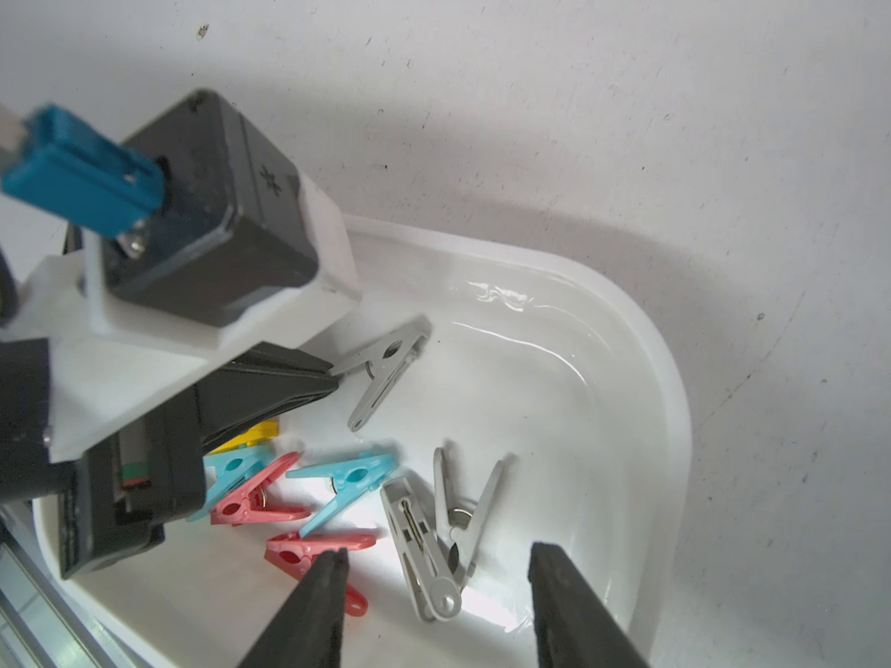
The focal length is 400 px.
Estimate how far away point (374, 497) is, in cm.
19.4
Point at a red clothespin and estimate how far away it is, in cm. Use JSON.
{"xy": [293, 552], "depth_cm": 19.5}
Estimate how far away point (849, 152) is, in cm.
16.2
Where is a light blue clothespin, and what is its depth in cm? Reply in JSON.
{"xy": [357, 477], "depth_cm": 19.3}
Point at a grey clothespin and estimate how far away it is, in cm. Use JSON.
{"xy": [393, 352], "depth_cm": 20.1}
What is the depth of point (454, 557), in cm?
17.4
